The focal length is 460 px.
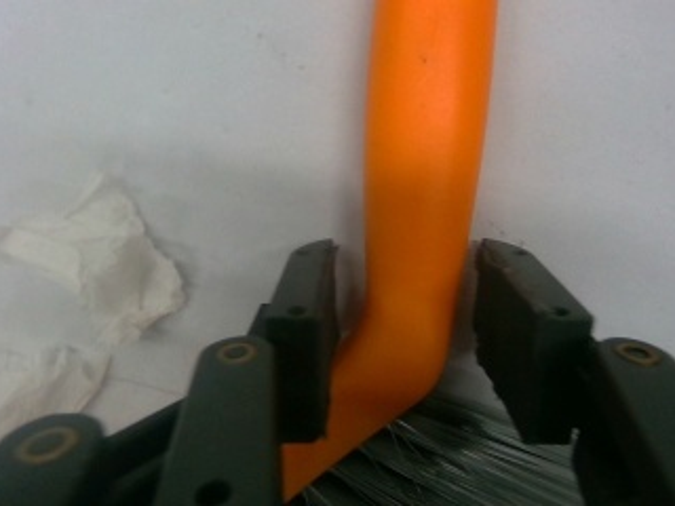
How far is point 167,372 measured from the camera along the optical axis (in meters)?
0.111

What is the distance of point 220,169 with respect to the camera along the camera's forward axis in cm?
10.5

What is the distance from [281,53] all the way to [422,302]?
6.3cm

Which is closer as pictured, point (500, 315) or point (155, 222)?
point (500, 315)

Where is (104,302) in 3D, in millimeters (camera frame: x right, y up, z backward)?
(-52, -11, -104)

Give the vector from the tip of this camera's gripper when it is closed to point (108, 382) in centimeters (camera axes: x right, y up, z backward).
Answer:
(-7.0, -2.3, -0.1)

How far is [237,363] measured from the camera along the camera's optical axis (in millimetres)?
63

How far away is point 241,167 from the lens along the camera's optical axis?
105 mm

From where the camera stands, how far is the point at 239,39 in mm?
102

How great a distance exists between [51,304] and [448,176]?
0.095m

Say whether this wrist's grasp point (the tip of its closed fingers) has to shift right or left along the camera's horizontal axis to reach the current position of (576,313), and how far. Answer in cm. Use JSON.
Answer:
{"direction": "right", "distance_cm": 2.0}

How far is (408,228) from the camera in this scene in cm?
8.1

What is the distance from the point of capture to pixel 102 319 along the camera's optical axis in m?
0.108

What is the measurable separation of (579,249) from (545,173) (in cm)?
2.0

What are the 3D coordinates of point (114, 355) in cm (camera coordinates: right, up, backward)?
(-5.2, -2.4, -11.1)

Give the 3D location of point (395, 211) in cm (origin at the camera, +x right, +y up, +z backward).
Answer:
(1.0, 0.7, -8.1)

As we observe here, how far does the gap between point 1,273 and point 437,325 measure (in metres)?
0.100

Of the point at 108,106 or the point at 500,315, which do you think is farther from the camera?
the point at 108,106

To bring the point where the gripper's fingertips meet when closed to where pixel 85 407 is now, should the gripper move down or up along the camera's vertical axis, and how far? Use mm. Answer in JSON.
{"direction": "down", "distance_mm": 29}

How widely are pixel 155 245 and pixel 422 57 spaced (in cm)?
7.1

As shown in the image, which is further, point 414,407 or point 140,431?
point 414,407

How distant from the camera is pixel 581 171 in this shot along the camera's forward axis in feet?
0.333

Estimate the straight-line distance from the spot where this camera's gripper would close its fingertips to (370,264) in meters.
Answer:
0.028

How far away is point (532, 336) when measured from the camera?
6.8cm

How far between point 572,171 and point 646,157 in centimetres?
1.7
